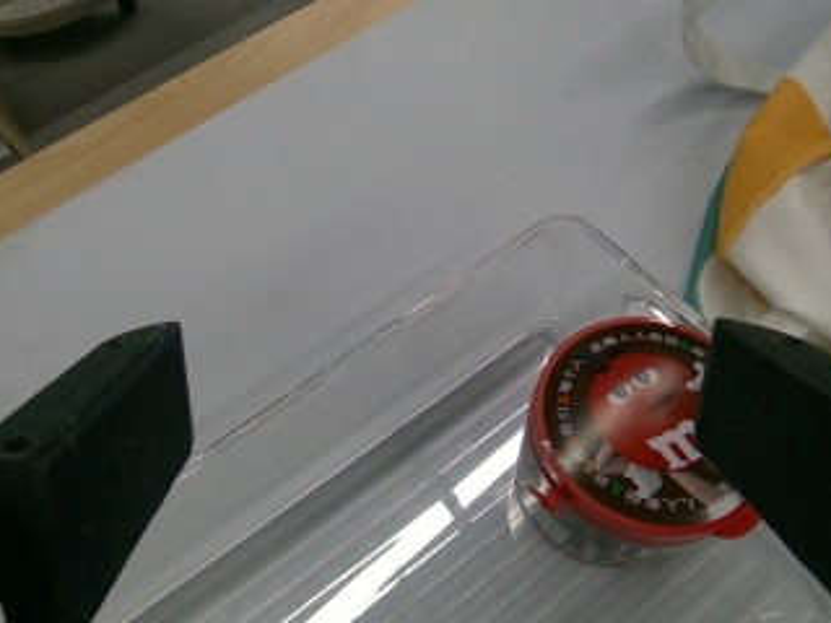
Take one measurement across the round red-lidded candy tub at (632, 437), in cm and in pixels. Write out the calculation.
Real size ≈ 6.3 cm
Edges: (587, 328), (649, 547)
Apparent size = √((649 - 587)² + (547 - 328)²) = 228 px
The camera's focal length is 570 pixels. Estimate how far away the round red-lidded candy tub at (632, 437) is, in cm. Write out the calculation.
Distance = focal length · real size / apparent size = 570 · 6.3 / 228 = 15.8 cm
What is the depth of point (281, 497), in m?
0.24
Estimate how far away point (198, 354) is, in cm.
28.4
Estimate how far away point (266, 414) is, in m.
0.26
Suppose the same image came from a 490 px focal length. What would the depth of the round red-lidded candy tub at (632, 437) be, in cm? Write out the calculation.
Distance = focal length · real size / apparent size = 490 · 6.3 / 228 = 13.5 cm
